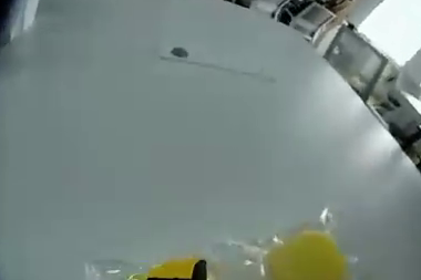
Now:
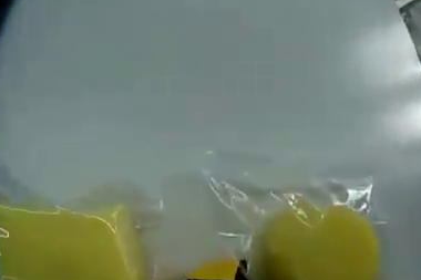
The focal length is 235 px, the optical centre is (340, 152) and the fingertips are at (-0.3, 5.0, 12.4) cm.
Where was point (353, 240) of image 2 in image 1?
[319, 247]
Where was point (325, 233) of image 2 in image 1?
[298, 249]
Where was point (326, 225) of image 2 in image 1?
[297, 243]
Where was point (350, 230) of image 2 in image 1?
[315, 241]
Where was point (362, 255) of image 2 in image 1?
[328, 254]
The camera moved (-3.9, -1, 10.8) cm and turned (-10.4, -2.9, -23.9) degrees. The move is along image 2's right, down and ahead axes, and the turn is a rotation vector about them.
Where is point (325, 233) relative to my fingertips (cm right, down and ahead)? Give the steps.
Same point in image 1: (298, 249)
Lens distortion: too large to triangulate
Estimated depth ≈ 12.8 cm
Right of the camera ≈ -0.8 cm
Down from the camera ≈ 4.6 cm
Offset = (right, down, depth) - fingertips = (-0.8, 4.6, 12.8) - (-0.3, 5.0, 12.4) = (-0.5, -0.4, 0.4) cm
Is that point where the fingertips would close? yes
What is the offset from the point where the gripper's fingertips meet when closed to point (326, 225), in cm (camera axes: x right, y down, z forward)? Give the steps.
Same point in image 1: (297, 243)
Lens distortion: too large to triangulate
Estimated depth ≈ 13.0 cm
Right of the camera ≈ -0.8 cm
Down from the camera ≈ 4.2 cm
Offset = (right, down, depth) - fingertips = (-0.8, 4.2, 13.0) - (-0.3, 5.0, 12.4) = (-0.5, -0.8, 0.6) cm
Is that point where the fingertips would close? maybe
